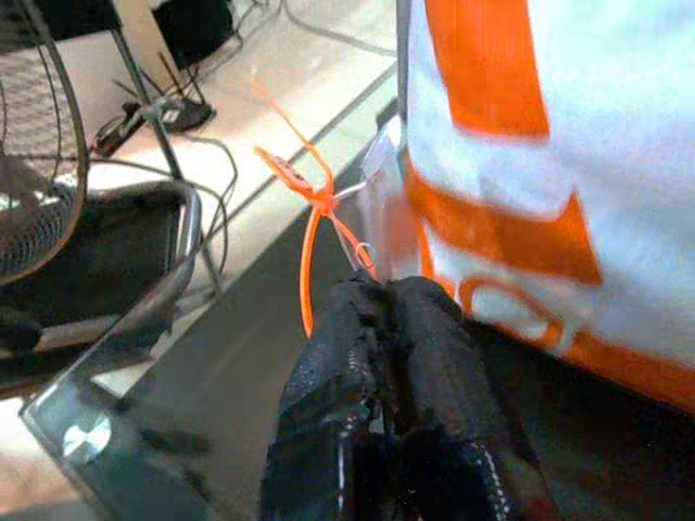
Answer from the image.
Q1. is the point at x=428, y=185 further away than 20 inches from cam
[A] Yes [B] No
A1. [B]

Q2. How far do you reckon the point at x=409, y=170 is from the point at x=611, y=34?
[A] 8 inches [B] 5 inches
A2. [B]

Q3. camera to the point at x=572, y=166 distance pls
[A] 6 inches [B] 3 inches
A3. [A]

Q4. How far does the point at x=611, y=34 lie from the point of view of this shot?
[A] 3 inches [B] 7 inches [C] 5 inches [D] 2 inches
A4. [C]

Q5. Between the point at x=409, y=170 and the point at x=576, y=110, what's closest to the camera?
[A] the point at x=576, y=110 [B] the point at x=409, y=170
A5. [A]

